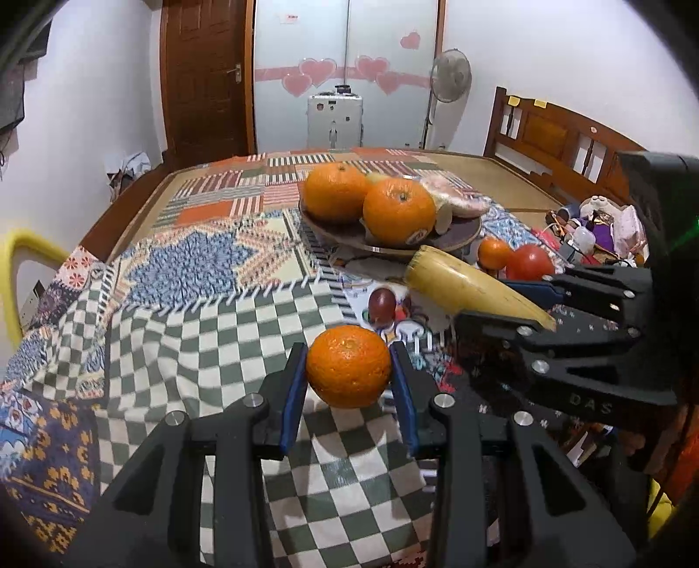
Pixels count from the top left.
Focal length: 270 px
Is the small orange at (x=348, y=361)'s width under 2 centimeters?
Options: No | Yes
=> No
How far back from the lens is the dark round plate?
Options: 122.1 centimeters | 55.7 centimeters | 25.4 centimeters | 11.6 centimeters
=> 25.4 centimeters
